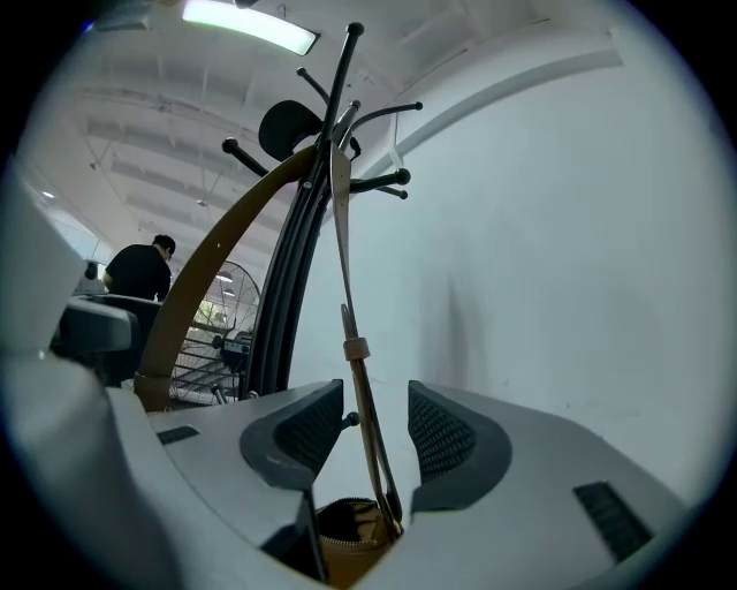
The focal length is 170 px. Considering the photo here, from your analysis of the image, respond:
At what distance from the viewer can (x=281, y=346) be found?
0.17 metres

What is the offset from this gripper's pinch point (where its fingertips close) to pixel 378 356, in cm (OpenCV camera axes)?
(3.2, 14.2, 43.3)

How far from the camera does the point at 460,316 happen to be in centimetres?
37.8

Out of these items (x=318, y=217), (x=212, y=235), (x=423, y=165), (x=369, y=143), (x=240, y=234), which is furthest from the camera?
(x=369, y=143)

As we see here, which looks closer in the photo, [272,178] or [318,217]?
[272,178]

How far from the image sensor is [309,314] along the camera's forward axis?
3.699ft

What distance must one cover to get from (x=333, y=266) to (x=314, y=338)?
44.2cm

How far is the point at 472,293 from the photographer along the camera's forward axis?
36.9cm

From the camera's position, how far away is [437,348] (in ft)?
1.31

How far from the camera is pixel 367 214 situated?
89.7 centimetres

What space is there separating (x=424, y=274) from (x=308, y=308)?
92.2 centimetres

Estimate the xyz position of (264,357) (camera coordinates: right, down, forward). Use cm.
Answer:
(-10.5, 6.1, 15.1)

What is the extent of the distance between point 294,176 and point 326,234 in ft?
4.21

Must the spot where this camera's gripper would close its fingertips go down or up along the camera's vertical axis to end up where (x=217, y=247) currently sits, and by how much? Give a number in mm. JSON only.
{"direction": "up", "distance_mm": 99}

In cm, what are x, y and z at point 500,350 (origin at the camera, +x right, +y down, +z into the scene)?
(25.6, 10.9, 28.9)

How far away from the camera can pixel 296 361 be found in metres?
1.08

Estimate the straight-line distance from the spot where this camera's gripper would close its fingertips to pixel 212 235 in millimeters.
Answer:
179

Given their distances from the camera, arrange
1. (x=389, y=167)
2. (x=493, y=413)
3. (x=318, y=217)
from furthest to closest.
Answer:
(x=389, y=167) > (x=318, y=217) > (x=493, y=413)

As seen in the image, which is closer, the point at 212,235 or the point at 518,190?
the point at 212,235

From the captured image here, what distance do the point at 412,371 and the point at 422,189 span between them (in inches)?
25.63

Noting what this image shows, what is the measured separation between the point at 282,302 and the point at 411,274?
1.407 ft

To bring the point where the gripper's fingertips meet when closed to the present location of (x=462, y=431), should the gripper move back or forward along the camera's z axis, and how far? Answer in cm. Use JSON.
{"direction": "back", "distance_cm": 5.3}

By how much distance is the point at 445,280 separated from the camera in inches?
17.16

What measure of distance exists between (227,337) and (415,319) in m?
0.78

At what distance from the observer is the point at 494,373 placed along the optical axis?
0.28 meters

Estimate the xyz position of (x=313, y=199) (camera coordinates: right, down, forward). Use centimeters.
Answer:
(-7.4, -12.6, 20.5)

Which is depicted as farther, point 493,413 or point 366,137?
point 366,137
